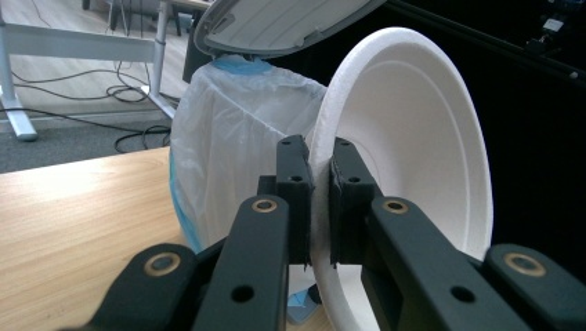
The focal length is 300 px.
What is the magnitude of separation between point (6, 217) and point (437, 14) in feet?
4.074

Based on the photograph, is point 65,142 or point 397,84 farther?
point 65,142

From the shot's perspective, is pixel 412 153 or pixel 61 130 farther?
pixel 61 130

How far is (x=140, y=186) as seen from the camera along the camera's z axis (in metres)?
0.472

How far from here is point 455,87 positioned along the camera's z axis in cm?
18.4

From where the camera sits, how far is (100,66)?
2188 millimetres

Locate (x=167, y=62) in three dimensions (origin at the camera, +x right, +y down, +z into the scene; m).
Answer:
(-1.113, -0.918, 2.655)

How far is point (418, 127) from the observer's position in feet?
0.647

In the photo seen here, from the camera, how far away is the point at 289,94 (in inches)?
15.83

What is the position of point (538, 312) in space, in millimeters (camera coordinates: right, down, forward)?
(40, 24, 49)

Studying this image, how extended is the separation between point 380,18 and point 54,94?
1818 mm

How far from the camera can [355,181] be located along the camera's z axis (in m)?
0.088

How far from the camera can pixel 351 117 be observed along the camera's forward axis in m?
0.183

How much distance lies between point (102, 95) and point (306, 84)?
195.1cm

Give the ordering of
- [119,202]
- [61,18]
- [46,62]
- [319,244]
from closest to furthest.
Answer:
[319,244] → [119,202] → [46,62] → [61,18]

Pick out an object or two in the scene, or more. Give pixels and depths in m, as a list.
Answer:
- bin [235,138]: 0.248 m
- bowl [415,151]: 0.203 m

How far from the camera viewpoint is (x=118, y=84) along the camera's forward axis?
2060 mm

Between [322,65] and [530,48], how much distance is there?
0.653 metres
